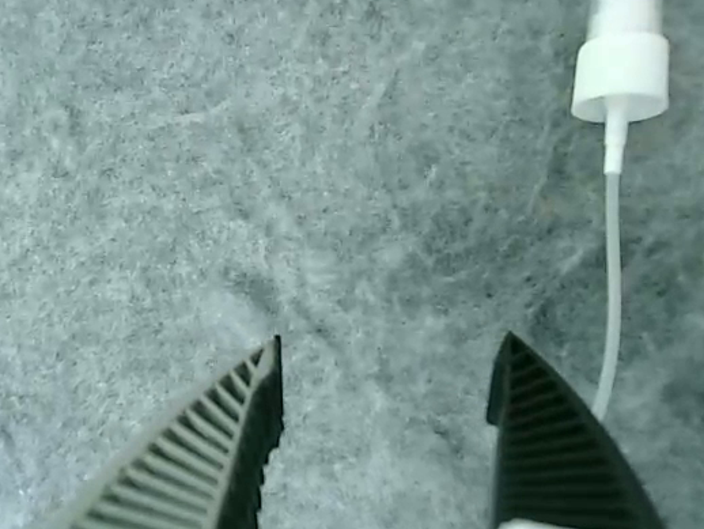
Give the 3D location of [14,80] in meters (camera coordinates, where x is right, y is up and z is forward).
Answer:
(-0.106, 0.058, 0.195)

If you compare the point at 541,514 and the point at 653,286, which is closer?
the point at 541,514

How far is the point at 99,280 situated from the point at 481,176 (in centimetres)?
11.8

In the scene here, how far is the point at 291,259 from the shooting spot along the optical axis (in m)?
0.178

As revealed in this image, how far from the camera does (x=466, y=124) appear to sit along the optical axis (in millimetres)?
171

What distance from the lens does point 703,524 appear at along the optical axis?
0.158 meters

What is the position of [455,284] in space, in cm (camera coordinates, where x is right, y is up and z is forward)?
(2.9, -0.6, 17.0)

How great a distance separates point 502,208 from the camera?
0.168m

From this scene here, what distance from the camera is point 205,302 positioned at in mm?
182

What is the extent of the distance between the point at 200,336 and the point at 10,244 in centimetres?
6.9

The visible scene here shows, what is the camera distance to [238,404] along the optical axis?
0.109 m

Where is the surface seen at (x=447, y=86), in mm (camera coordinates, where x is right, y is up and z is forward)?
(26, 49, 172)

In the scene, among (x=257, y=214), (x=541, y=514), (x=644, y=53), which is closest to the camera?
(x=541, y=514)

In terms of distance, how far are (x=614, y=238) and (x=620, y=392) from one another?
1.61 inches

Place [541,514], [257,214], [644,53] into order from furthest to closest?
1. [257,214]
2. [644,53]
3. [541,514]

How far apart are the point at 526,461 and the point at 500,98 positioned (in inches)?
4.24

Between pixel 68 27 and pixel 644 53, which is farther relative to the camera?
pixel 68 27

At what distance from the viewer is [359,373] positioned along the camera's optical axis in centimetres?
17.3

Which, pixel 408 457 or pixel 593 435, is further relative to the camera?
pixel 408 457

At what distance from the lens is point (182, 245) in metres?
0.183

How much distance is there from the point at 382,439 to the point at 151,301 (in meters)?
0.080

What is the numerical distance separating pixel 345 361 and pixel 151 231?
0.070 m

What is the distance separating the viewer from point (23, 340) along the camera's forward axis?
192 millimetres
